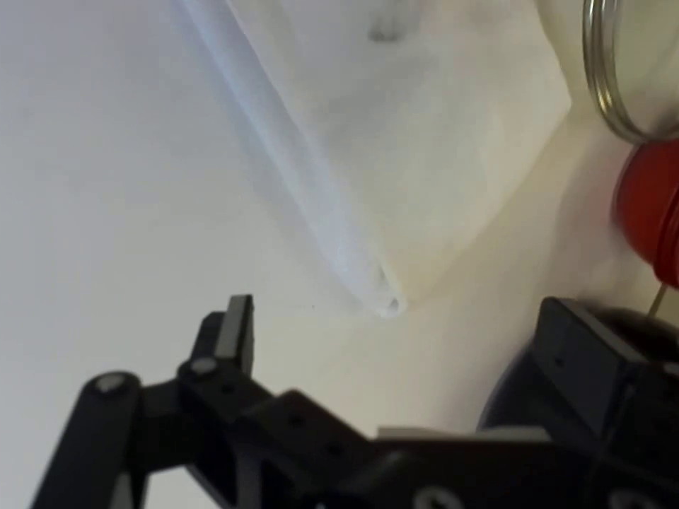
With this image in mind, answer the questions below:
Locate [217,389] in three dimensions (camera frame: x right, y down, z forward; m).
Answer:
(-0.025, 0.028, 0.106)

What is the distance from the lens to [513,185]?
0.398 meters

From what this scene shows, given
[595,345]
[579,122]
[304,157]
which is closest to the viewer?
[595,345]

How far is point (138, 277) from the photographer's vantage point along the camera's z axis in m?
0.249

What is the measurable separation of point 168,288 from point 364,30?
0.546 ft

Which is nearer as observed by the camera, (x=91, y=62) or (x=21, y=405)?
(x=91, y=62)

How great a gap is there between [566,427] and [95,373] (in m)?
0.382

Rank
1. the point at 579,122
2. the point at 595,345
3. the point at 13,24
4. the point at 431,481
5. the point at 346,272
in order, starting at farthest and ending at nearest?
the point at 579,122
the point at 346,272
the point at 13,24
the point at 595,345
the point at 431,481

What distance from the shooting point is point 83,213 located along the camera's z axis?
22.1cm

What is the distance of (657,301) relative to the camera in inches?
25.21

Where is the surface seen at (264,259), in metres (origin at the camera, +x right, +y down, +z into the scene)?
(-0.042, 0.003, 0.291)

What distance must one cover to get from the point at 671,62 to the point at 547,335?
0.382m

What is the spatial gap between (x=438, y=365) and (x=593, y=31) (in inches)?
10.36

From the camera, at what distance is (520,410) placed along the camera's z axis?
0.486 metres

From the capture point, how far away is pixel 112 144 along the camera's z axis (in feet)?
0.712

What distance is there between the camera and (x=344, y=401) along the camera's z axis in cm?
38.6

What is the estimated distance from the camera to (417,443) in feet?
0.320

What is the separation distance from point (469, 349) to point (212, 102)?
318 millimetres

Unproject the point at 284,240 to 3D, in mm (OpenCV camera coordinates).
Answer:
(-31, -8, 293)

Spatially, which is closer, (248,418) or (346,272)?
(248,418)

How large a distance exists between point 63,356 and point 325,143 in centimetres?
17.2

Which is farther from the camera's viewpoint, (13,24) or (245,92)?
(245,92)

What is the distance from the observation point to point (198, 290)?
0.895 ft
